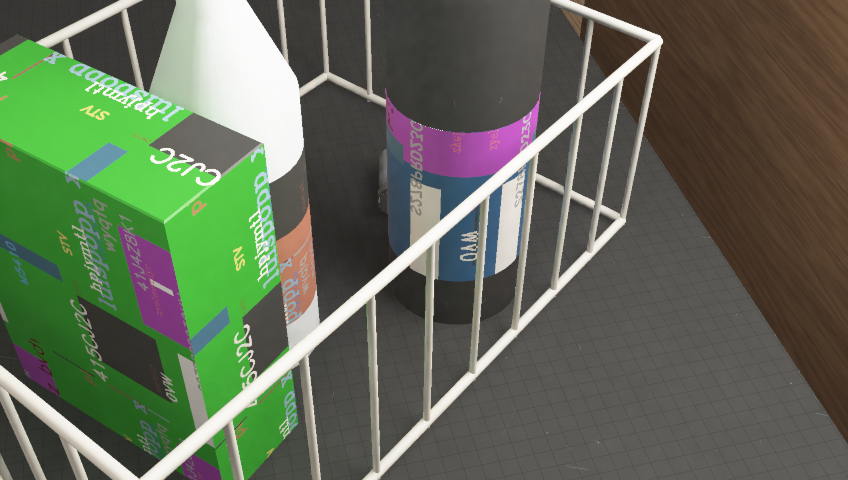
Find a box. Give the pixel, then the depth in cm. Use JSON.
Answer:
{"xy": [139, 260], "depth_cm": 43.8}

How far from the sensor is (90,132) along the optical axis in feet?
1.474

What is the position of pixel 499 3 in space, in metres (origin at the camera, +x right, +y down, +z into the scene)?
(0.037, -0.115, 0.489)

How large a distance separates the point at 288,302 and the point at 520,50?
196 millimetres

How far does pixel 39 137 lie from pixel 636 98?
35.73 inches

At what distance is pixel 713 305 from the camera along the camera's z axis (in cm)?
66.3

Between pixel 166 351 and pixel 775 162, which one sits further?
pixel 775 162

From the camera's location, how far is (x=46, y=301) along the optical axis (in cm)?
52.5

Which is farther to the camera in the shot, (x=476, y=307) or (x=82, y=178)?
(x=476, y=307)

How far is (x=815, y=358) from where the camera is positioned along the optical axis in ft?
3.062

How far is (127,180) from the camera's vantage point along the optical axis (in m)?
0.426

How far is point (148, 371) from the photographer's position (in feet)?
1.655

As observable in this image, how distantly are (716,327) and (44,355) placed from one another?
413mm

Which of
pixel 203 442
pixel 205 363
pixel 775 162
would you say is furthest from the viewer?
pixel 775 162

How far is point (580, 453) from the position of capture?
1.895 ft

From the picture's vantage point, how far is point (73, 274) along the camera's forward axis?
486mm

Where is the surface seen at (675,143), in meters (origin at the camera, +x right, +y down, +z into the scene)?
(0.287, -0.110, 1.148)

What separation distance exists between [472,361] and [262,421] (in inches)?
5.16
